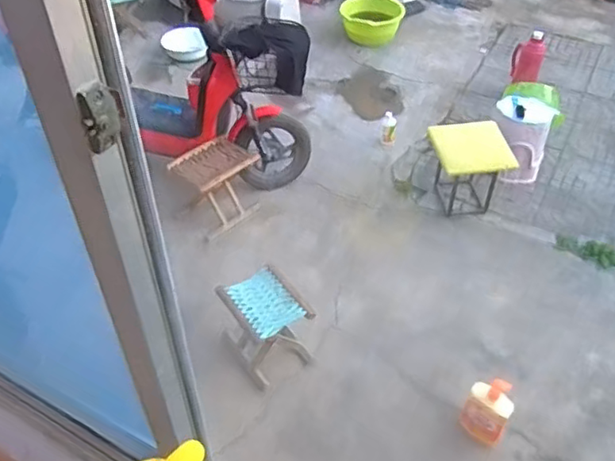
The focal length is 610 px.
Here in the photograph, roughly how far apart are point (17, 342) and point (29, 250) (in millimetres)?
373

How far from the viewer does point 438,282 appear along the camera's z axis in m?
2.287

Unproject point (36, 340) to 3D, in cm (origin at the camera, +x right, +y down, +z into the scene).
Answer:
(-99.7, 40.6, 222.6)

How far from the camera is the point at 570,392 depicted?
6.451 ft

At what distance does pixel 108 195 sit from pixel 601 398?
1918mm

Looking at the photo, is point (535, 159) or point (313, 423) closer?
point (313, 423)

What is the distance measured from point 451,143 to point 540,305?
2.272 feet

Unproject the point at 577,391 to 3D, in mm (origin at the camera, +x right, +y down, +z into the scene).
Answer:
(868, 518, 1964)

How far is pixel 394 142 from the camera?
2773mm

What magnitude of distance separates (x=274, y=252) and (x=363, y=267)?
0.339 meters

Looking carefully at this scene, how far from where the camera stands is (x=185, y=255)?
2288 mm

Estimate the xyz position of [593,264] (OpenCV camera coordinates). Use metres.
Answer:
(1.088, 0.129, 2.315)

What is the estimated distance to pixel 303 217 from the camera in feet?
8.015

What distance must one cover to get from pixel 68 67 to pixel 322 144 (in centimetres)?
240.8

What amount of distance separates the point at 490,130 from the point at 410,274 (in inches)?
24.26

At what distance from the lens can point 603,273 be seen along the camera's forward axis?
227.6 cm

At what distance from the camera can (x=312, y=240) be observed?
7.785 feet

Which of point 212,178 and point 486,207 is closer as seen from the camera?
point 212,178

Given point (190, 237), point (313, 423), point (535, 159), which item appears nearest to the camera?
point (313, 423)

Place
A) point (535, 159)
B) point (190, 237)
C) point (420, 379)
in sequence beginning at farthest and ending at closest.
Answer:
point (535, 159) → point (190, 237) → point (420, 379)

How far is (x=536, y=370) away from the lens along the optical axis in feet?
6.667

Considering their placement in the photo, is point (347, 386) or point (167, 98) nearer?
point (347, 386)

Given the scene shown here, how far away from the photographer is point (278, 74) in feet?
7.067
